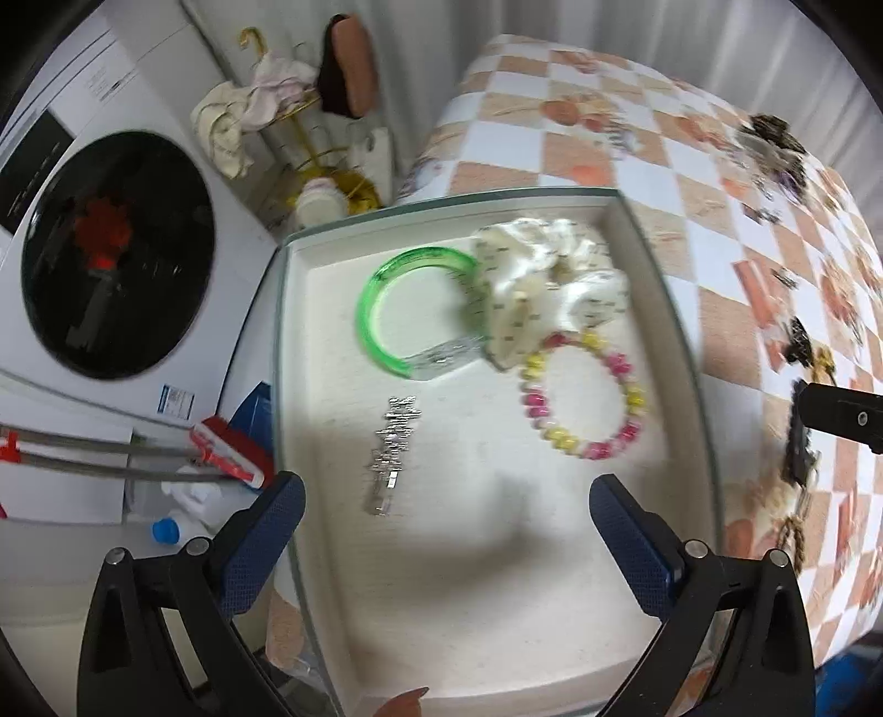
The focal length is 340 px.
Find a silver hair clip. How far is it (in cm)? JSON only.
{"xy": [389, 454], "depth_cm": 17.2}
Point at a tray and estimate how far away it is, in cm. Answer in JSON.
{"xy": [670, 330], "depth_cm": 15.1}
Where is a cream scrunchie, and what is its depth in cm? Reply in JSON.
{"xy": [544, 281], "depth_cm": 14.0}
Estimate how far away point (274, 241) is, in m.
0.874
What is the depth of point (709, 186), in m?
0.211
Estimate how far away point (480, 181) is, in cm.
22.0
